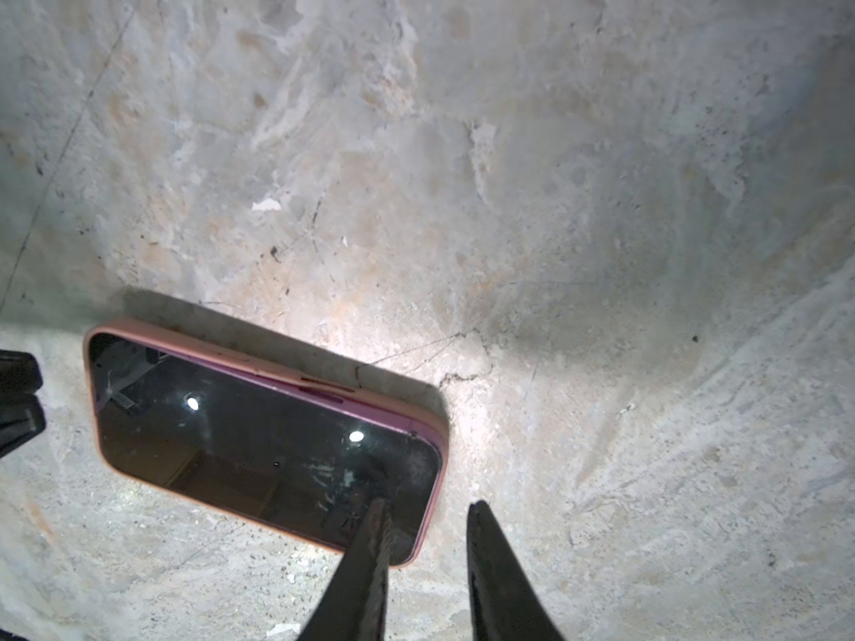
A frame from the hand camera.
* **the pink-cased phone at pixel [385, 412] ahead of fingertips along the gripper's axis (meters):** 0.05
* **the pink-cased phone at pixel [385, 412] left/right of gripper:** left
